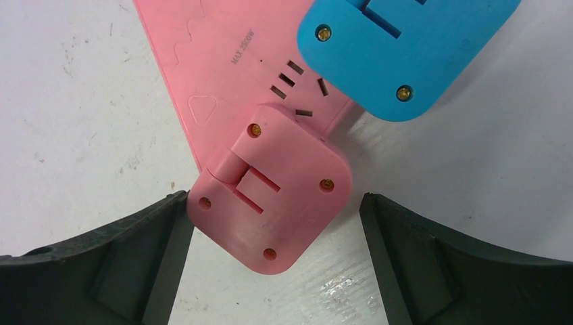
- the spot at [303, 30] depth value: 0.105 meters
- distant one of the spot at [251, 73], the spot at [533, 257]: the spot at [251, 73]
- d_depth(the spot at [139, 42], the spot at [413, 160]): 0.048 meters
- the spot at [476, 85] distance to camera: 0.133 meters
- the spot at [228, 171] z distance from camera: 0.122 meters
- spatial distance the spot at [303, 30] to the spot at [476, 85]: 0.087 meters
